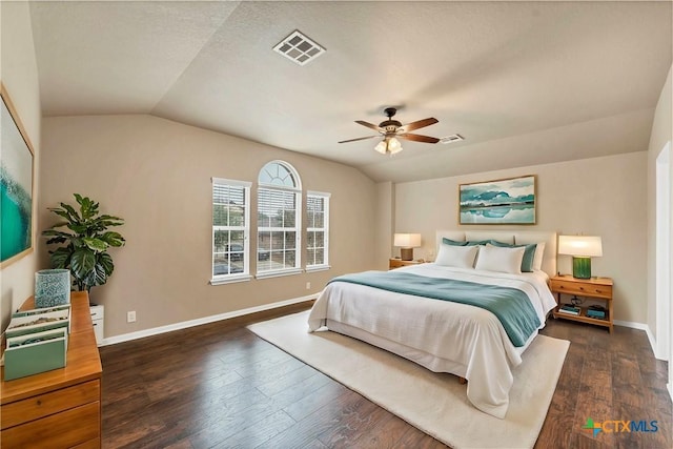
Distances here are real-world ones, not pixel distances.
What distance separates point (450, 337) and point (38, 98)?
4.04 meters

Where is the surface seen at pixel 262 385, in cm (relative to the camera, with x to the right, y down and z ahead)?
(-63, 138, 251)

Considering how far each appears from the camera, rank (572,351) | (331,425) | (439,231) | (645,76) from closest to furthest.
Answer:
(331,425)
(645,76)
(572,351)
(439,231)

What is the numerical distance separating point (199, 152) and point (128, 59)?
181 cm

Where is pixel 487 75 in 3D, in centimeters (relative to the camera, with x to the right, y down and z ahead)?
(132, -131, 257)

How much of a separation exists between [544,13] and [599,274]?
156 inches

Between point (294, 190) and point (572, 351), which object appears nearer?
point (572, 351)

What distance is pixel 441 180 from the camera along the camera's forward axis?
5863 mm

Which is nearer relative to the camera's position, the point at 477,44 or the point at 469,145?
the point at 477,44

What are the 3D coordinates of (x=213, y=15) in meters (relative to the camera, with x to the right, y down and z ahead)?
(-0.79, -1.36, 1.90)

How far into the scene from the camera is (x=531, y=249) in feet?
14.4

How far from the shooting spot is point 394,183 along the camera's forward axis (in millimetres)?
6648

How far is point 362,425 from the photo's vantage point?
2.03m

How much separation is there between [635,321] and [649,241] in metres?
1.12

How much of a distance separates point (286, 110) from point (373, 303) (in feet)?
7.90

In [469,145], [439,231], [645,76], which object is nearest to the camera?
[645,76]

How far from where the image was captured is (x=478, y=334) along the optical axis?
2357 mm

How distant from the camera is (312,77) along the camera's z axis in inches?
106

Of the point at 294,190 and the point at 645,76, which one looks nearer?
the point at 645,76

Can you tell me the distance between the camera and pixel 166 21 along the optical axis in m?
1.91

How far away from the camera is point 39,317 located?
4.88ft

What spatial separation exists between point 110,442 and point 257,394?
940mm

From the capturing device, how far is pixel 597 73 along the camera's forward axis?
2.51 m
